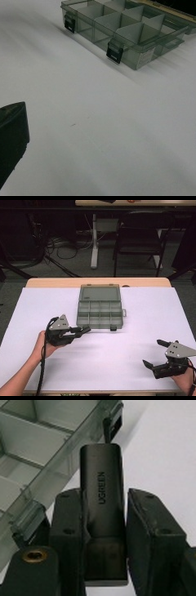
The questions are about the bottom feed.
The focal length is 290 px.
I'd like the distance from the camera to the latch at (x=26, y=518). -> 164 millimetres.
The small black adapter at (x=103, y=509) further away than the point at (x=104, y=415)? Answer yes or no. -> No.
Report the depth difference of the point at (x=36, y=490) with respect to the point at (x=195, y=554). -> 99 millimetres.
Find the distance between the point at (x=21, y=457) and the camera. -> 230 millimetres.
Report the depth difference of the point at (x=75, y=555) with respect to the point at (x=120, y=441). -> -173 millimetres.
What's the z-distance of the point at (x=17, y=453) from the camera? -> 229 millimetres.
